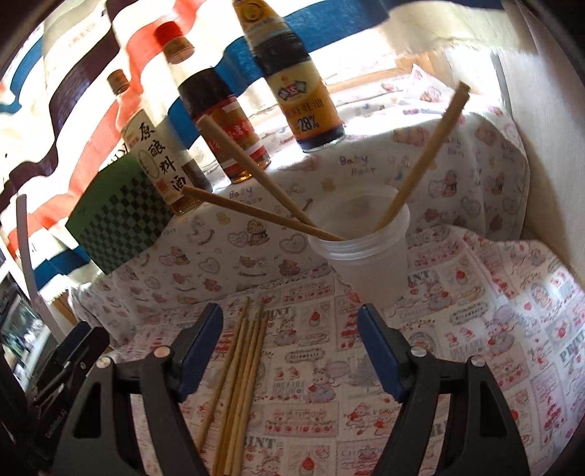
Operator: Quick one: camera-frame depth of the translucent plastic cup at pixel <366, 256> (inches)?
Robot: 6.5 inches.
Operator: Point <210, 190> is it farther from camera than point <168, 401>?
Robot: Yes.
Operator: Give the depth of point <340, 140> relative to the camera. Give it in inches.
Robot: 8.9 inches.
